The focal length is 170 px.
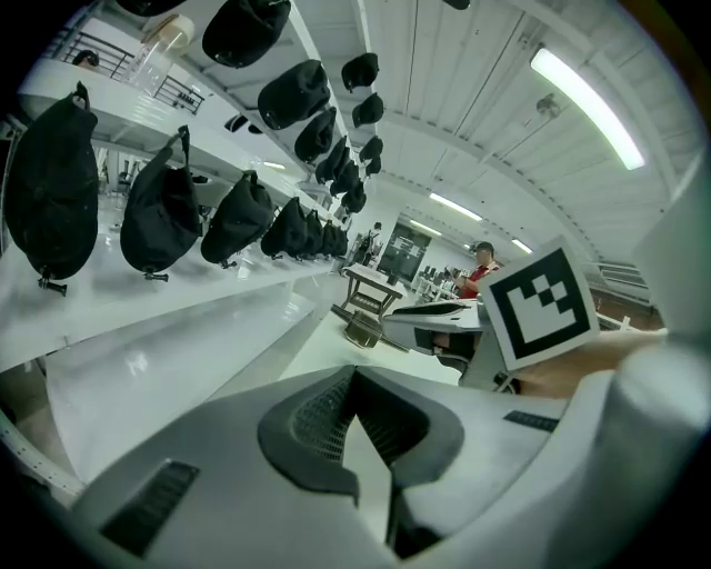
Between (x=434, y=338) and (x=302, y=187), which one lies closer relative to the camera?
(x=434, y=338)

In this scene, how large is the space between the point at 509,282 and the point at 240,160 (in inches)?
21.30

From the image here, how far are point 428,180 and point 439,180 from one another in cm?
29.4

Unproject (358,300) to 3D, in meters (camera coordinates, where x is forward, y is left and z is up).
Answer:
(2.004, -0.058, -0.199)

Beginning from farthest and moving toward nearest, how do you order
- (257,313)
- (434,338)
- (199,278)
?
(257,313), (199,278), (434,338)

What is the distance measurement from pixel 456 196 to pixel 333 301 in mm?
3631

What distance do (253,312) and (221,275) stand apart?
83.3 cm

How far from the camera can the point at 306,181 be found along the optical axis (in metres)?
1.253

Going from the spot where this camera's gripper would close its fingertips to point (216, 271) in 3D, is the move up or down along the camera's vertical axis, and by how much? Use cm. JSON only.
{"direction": "up", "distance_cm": 9.6}

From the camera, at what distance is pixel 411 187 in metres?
3.725

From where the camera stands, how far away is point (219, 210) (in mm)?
312

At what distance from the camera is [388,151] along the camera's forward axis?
2.795m

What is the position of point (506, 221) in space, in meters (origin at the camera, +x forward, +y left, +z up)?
(3.023, -3.601, 1.475)

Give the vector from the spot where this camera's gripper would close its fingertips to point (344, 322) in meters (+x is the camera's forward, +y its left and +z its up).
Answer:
(0.204, 0.024, -0.020)

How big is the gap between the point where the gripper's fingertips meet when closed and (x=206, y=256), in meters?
0.479

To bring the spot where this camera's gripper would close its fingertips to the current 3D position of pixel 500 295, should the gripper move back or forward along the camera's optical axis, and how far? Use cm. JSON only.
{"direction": "back", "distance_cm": 2.5}

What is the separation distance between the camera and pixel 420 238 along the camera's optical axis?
15.834 feet

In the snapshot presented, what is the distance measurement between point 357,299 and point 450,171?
295.1 centimetres

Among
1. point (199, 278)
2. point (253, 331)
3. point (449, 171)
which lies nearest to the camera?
point (199, 278)

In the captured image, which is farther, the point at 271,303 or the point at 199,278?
the point at 271,303

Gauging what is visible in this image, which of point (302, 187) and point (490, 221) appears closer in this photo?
point (302, 187)

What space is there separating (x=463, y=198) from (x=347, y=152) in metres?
3.789

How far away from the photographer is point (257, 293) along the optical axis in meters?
1.471

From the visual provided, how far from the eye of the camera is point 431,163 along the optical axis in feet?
8.553

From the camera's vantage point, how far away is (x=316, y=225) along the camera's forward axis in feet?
2.605

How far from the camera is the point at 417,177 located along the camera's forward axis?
334.1cm

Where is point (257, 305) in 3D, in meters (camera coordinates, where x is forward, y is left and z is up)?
(1.315, 0.821, -0.180)
